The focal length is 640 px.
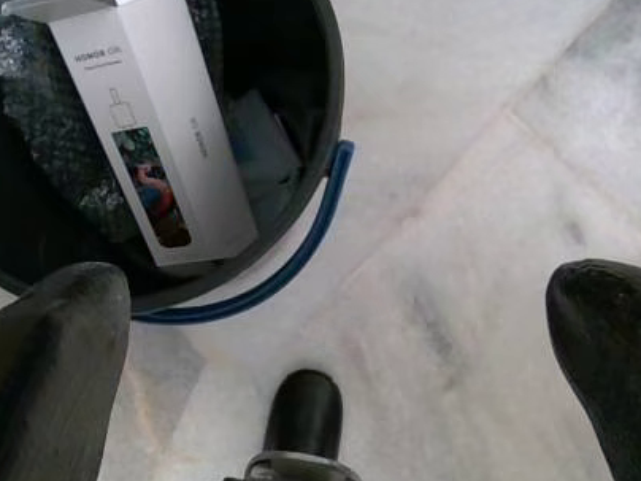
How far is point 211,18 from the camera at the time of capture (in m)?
0.51

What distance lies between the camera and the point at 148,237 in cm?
57.7

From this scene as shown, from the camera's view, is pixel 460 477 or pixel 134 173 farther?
pixel 460 477

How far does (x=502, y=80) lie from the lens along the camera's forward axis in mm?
676

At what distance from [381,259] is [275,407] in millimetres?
179

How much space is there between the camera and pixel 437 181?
0.66 metres

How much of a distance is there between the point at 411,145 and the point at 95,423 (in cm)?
60.5

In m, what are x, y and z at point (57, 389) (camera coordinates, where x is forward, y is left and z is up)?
(0.068, 0.029, -0.017)

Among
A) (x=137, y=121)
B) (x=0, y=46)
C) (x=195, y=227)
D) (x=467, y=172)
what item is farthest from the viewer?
(x=467, y=172)

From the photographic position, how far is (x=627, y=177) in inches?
26.06

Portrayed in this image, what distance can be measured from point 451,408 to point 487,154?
0.831 feet

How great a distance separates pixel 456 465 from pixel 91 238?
404 mm

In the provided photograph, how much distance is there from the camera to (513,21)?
2.251 feet

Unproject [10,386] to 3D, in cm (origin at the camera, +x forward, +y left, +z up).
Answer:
(6.1, 3.1, -1.5)

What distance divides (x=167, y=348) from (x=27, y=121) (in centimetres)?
26.8

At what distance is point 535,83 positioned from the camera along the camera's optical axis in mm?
676

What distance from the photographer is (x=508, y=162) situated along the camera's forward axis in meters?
0.66

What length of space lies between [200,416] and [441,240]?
297 millimetres

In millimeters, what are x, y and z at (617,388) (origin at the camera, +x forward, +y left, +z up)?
(87, -38, -19)

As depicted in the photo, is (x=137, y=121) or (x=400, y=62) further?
(x=400, y=62)

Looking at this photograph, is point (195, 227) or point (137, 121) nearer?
point (137, 121)

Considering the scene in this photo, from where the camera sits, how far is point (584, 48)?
681 mm

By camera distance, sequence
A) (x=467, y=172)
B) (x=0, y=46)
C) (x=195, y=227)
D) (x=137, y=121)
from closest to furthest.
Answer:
(x=0, y=46) → (x=137, y=121) → (x=195, y=227) → (x=467, y=172)
